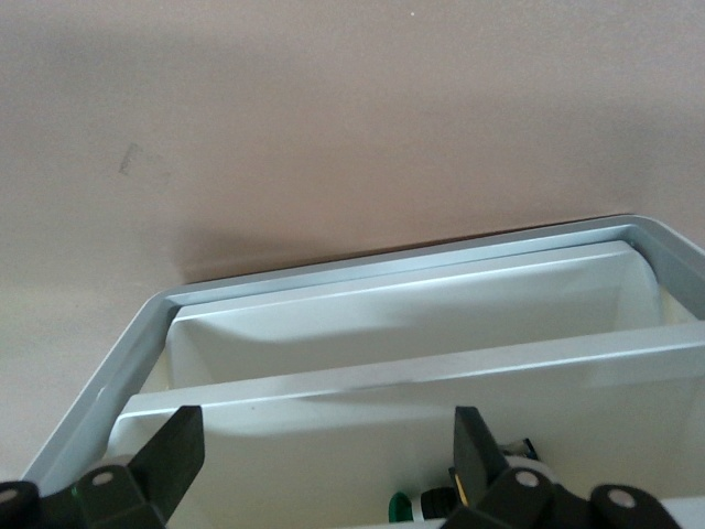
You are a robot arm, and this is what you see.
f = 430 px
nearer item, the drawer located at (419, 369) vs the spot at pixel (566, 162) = the drawer located at (419, 369)
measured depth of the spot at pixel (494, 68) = 193mm
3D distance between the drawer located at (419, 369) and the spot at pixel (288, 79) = 143mm
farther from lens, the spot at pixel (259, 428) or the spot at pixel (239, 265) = the spot at pixel (239, 265)
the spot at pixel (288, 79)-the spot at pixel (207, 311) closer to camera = the spot at pixel (288, 79)
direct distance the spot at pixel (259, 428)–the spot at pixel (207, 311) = 81mm
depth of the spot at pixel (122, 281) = 263mm
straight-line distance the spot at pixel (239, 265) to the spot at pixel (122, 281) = 76mm
